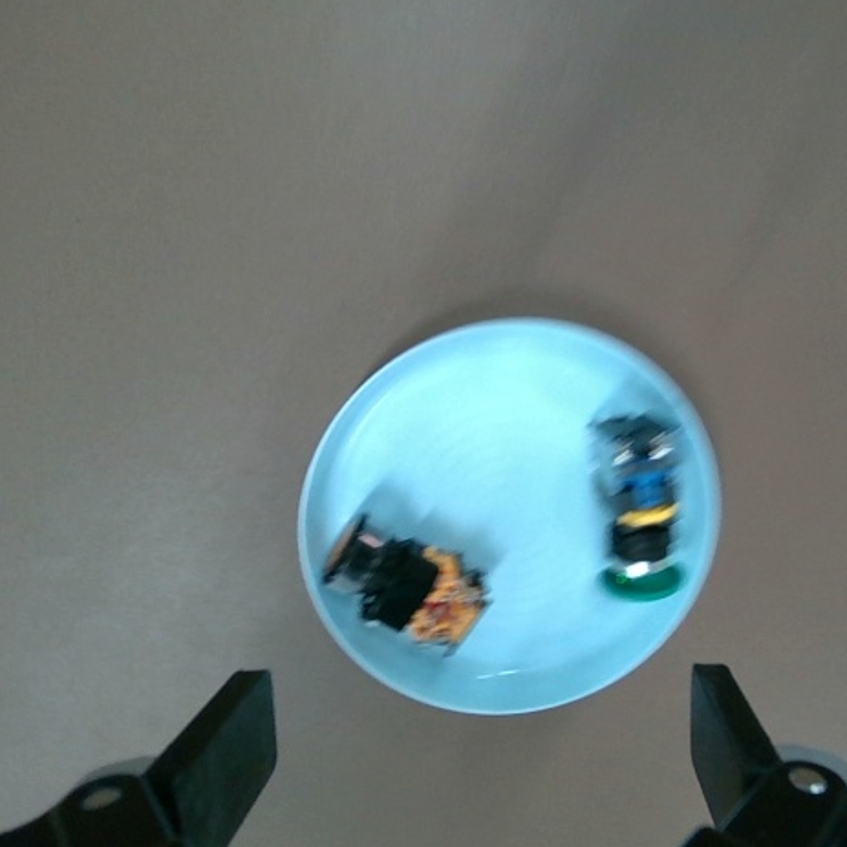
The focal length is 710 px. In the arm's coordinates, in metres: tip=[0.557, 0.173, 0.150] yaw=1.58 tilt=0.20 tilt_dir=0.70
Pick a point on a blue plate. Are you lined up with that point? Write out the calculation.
Blue plate: at (461, 445)
Where the gripper would land: (460, 467)
Gap right in the picture ~ 0.001 m
Gap up in the picture ~ 0.011 m
Picture right, in the arm's axes = (cos(yaw), sin(yaw)) = (cos(1.58), sin(1.58)) = (-0.009, 1.000)
Picture up, in the arm's axes = (-sin(yaw), cos(yaw)) = (-1.000, -0.009)
Move = gap right * picture right + gap up * picture up = 0.001 * (-0.009, 1.000) + 0.011 * (-1.000, -0.009) = (-0.011, 0.001) m
Target = tip + move = (0.557, 0.173) + (-0.011, 0.001) = (0.546, 0.174) m
Length of the move = sqrt((-0.011)**2 + 0.001**2) = 0.011 m
Lined up (within 0.02 m)? 0.011 < 0.02, so yes
